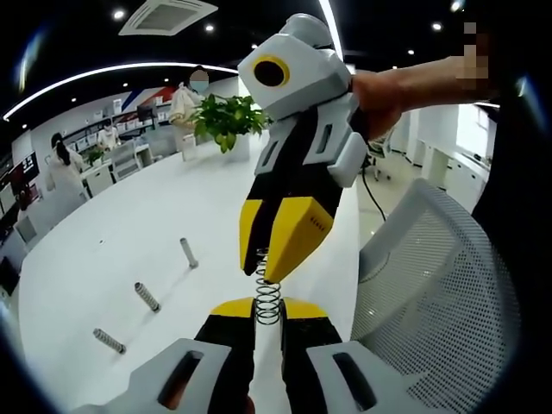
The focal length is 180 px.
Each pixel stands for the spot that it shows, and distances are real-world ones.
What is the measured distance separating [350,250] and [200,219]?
332mm

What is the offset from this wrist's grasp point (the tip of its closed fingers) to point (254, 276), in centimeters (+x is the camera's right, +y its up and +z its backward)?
(-3.1, -3.5, -15.2)

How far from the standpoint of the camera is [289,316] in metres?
0.08

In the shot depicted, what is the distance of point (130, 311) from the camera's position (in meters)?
0.19

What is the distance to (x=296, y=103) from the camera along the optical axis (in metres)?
0.12

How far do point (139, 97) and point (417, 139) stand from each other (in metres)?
7.75

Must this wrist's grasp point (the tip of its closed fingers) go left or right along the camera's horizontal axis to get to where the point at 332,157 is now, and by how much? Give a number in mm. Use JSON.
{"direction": "right", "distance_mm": 29}

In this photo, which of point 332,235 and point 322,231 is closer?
point 322,231

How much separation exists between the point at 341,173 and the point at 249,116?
0.72 metres

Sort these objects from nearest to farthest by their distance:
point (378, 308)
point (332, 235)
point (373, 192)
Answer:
point (378, 308) → point (332, 235) → point (373, 192)

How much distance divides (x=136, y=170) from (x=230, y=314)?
10.482 ft

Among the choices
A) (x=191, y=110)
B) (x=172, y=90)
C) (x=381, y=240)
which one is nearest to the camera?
(x=381, y=240)

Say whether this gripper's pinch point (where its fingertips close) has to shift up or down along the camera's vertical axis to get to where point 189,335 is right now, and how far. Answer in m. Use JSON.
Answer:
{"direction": "down", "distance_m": 0.095}

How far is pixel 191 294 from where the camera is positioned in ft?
0.78

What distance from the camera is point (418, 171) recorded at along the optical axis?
3.30 meters

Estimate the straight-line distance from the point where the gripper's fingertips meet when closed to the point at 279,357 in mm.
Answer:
111

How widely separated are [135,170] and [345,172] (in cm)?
321.0

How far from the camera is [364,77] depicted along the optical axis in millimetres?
118

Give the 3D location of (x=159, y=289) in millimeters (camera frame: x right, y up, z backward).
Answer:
(-181, -120, -238)

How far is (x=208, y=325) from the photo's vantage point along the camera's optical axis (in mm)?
68

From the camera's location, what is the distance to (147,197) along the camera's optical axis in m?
0.55

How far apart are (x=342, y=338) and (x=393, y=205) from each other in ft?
7.85

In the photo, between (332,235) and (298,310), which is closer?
(298,310)

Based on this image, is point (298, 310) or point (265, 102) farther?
point (265, 102)

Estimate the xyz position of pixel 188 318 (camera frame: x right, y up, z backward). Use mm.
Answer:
(-113, -140, -201)

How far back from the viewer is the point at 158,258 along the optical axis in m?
0.30

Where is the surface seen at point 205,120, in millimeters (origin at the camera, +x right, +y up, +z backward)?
(-279, 402, -661)
